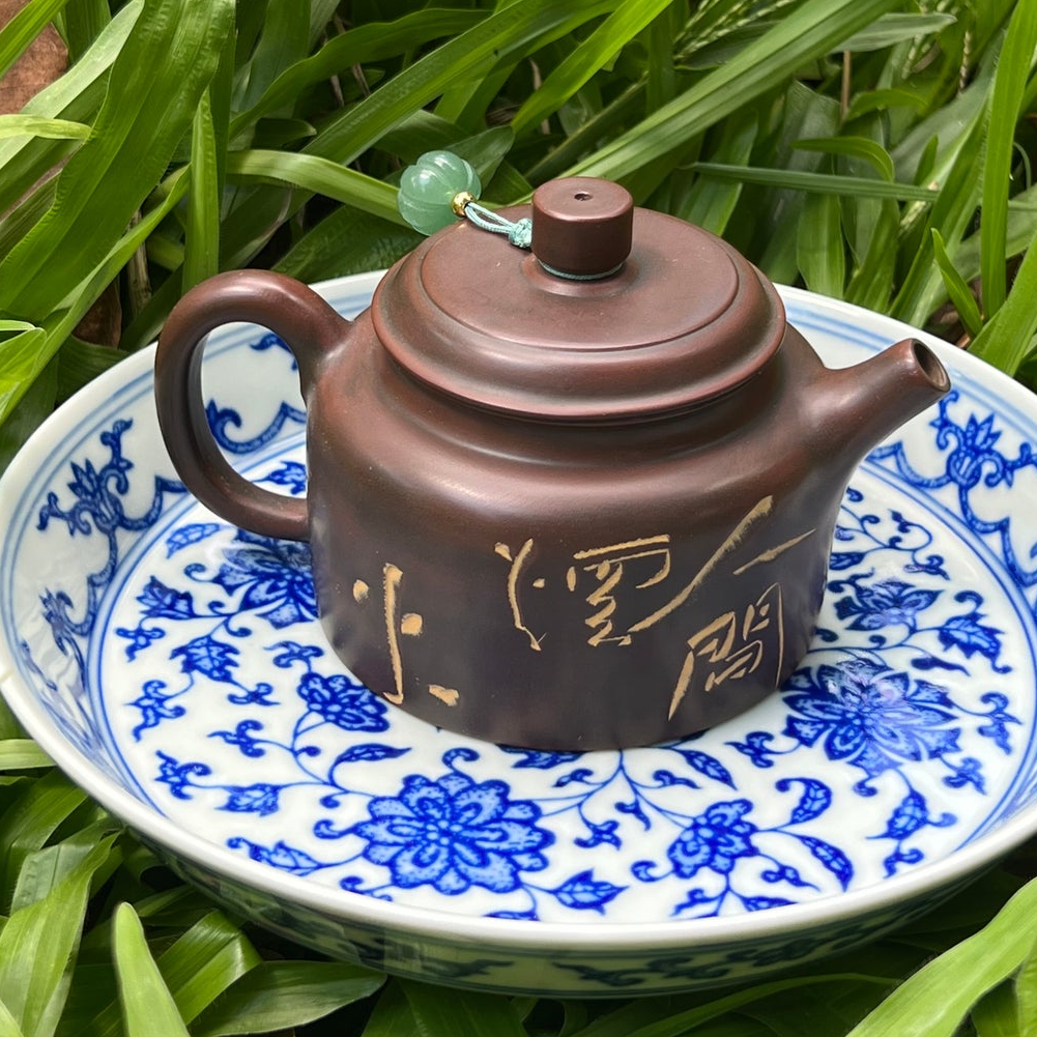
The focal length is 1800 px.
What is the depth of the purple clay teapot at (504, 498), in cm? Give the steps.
Edge pixels: (169, 313), (809, 648)
Actual size ≈ 10.3 cm
Size in the image = √((809 − 169)² + (648 − 313)²) = 722 px
Distance from the camera = focal length × actual size / size in the image = 1800 × 10.3 / 722 = 25.7 cm
